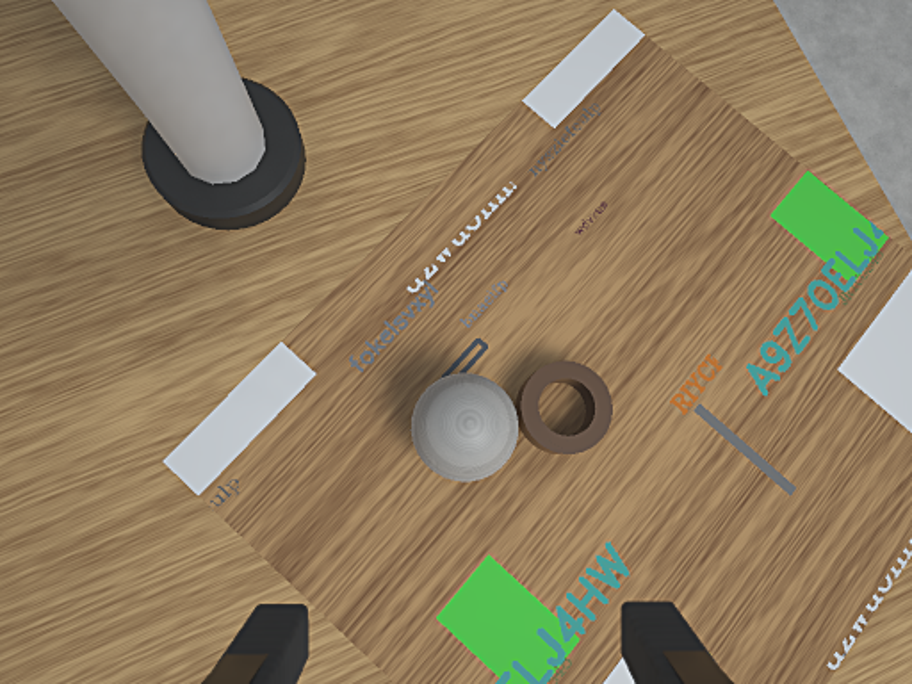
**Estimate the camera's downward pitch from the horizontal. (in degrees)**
Around 78°.

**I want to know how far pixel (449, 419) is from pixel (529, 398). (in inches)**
Around 2.4 inches.

